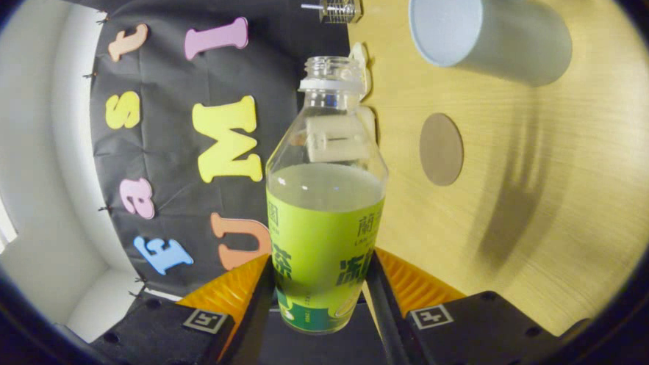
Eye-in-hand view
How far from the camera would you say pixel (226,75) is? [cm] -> 73.0 centimetres
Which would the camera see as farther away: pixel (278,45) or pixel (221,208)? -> pixel (221,208)
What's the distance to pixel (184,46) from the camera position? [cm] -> 67.0 centimetres
